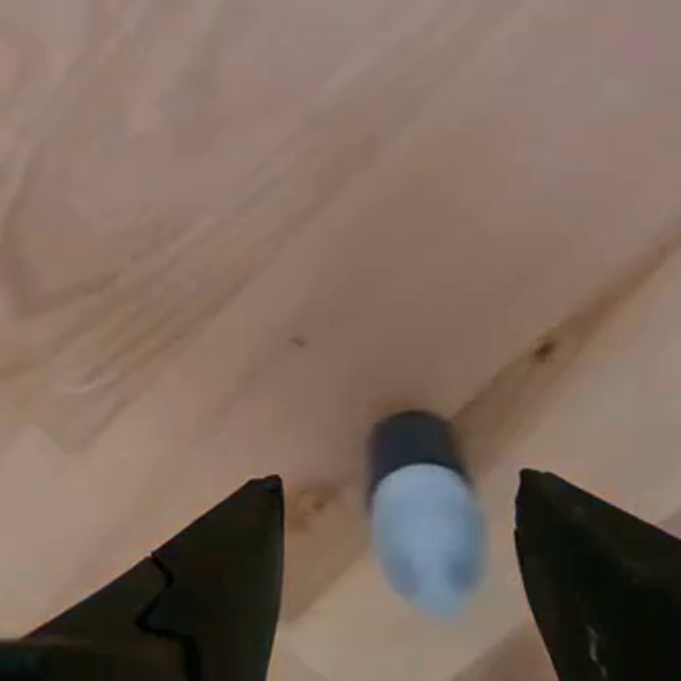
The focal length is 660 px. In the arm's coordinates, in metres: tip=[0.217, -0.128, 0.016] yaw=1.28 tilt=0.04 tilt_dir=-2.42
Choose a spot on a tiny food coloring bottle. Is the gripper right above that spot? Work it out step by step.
Tiny food coloring bottle: pixel (424, 522)
Going straight down, the gripper lands at: (389, 444)
Error right in the image: about 0.006 m
Error up in the image: about -0.009 m
Image right, in the arm's axes = (cos(yaw), sin(yaw)) = (cos(1.28), sin(1.28)) = (0.287, 0.958)
Image up, in the arm's axes = (-sin(yaw), cos(yaw)) = (-0.958, 0.287)
Move = error right * image right + error up * image up = 0.006 * (0.287, 0.958) + (-0.009) * (-0.958, 0.287) = (0.010, 0.003) m
New position = tip + move = (0.217, -0.128) + (0.010, 0.003) = (0.227, -0.125) m
Length of the move = sqrt(0.010^2 + 0.003^2) = 0.010 m
Lined up (within 0.02 m)? 0.010 < 0.02, so yes
